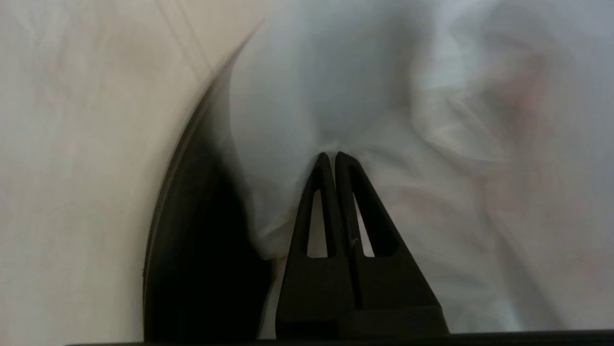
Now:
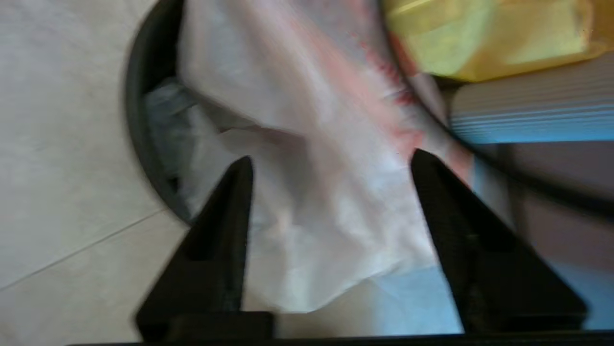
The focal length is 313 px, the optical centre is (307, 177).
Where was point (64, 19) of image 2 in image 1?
[88, 74]
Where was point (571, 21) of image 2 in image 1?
out of view
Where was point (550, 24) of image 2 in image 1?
out of view
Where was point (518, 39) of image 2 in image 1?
out of view
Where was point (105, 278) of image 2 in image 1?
out of view
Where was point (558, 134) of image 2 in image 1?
out of view
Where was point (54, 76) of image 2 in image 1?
[86, 152]
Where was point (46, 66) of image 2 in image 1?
[74, 142]
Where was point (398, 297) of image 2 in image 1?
out of view
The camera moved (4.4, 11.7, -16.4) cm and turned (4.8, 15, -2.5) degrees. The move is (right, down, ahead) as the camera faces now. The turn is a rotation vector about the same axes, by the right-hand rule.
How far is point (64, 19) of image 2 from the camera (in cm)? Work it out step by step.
Same point in image 1: (88, 74)
Lens distortion: small
Without the rotation = (88, 74) rotated by (-4.8, -15, 2.5) degrees = (-50, 66)
Shift in x = -50 - 64 = -114 px
Pixels from centre = -50 - 307 = -357 px
Depth = (focal length * move right - pixels from centre * move ahead) / shift = (313 * 4.4 - (-357) * (-16.4)) / (-114) = (1377.2 - 5854.8) / (-114) = -4477.6 / (-114) = 39.3 cm
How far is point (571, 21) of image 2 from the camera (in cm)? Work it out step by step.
Same point in image 1: out of view, so can't triangulate
Depth: about 47.0 cm
